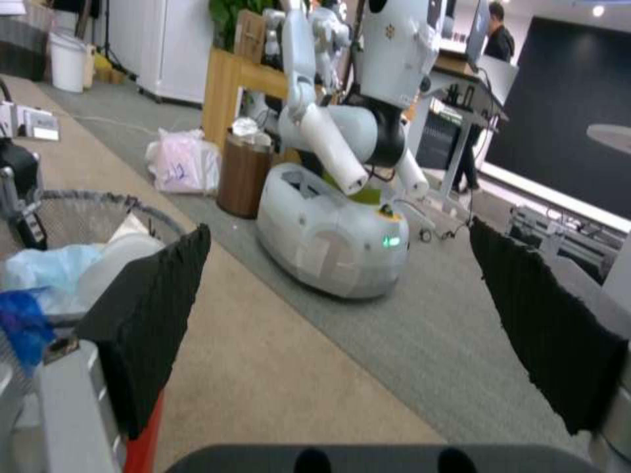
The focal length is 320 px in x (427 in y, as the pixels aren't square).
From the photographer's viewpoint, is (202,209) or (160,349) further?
(202,209)

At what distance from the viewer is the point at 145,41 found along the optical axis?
2903 millimetres

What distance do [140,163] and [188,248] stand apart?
1689mm

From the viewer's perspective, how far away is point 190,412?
60.7 cm

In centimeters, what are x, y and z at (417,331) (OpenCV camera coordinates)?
(35.3, 24.4, 111.0)

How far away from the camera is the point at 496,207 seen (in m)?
3.443

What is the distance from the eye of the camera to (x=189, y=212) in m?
1.299

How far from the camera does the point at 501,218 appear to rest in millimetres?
3138

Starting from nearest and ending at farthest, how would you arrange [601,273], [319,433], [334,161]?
1. [319,433]
2. [334,161]
3. [601,273]

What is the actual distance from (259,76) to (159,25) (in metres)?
1.855

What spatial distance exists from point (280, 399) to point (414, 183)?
849 mm

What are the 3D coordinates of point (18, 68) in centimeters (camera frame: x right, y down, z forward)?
(-195.6, -83.5, 209.7)

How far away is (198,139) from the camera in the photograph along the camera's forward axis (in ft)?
4.848

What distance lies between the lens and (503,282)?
4.07 inches

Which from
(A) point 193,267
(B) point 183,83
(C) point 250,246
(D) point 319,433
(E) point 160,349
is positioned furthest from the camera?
(B) point 183,83

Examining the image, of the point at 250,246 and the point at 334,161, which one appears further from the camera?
the point at 250,246

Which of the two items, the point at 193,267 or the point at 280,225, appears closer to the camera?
the point at 193,267

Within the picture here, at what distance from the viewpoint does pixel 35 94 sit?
1.926 metres

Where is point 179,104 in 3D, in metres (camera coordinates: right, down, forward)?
(-1.348, -0.990, 3.137)

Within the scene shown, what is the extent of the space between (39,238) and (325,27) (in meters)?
2.069

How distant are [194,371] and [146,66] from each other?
292.7cm

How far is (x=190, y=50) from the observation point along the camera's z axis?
297.1 centimetres

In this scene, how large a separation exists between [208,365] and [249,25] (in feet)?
3.887
